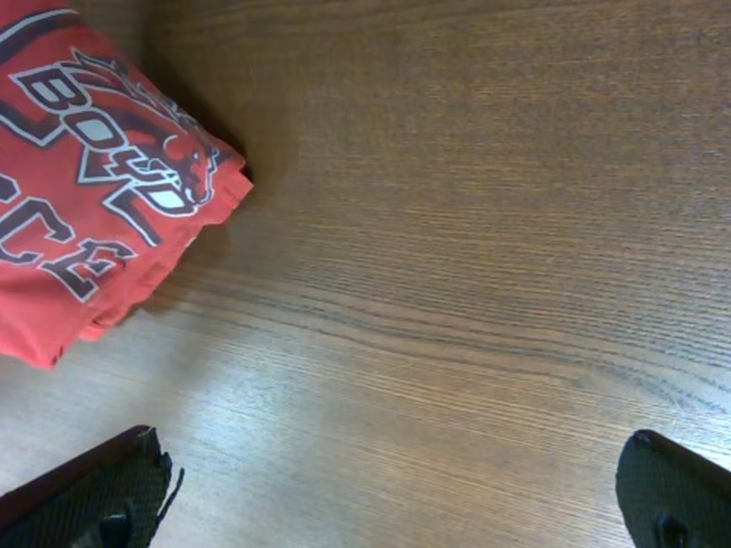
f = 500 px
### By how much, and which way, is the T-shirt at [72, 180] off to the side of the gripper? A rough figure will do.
I'd say 16 cm left.

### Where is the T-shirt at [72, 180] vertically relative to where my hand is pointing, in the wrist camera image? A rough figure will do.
1 cm up in the wrist view.

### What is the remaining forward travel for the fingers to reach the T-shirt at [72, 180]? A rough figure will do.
Close to 17 cm.

